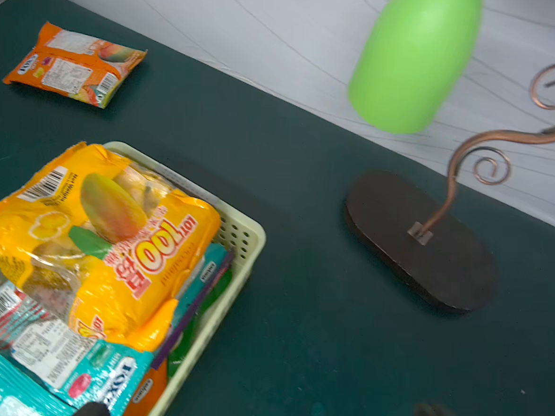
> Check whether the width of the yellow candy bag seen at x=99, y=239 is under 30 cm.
Yes
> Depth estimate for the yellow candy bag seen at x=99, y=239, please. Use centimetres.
26.7
